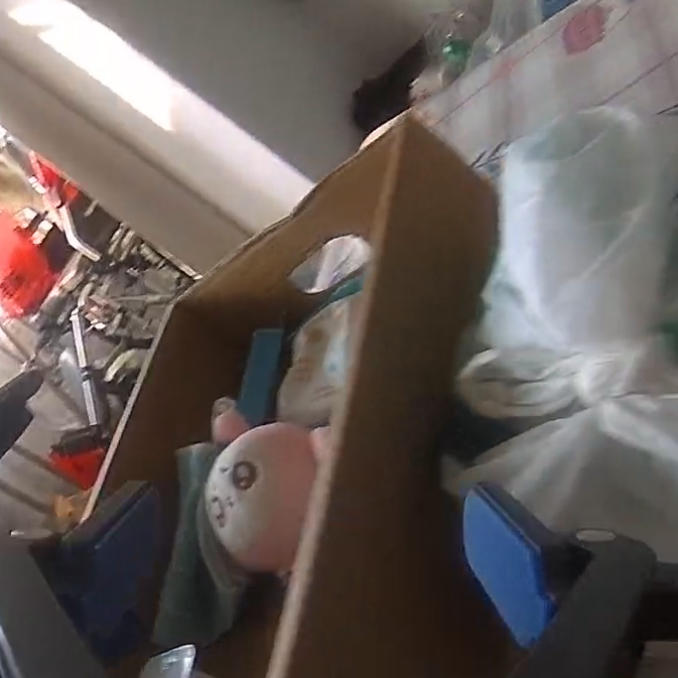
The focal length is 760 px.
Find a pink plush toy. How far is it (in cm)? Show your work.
Position in the image: (261, 478)
Endpoints: (234, 560), (271, 423)
Size in pixels = √((271 − 234)² + (560 − 423)²) = 142 px
Physical size ≈ 9.2 cm
Distance from the camera = focal length × physical size ÷ size in pixels = 760 × 9.2 ÷ 142 = 49.2 cm
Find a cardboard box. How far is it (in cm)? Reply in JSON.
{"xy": [379, 619], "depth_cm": 29.0}
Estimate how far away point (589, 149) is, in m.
0.304
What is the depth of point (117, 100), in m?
1.806
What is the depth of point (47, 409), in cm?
248.5
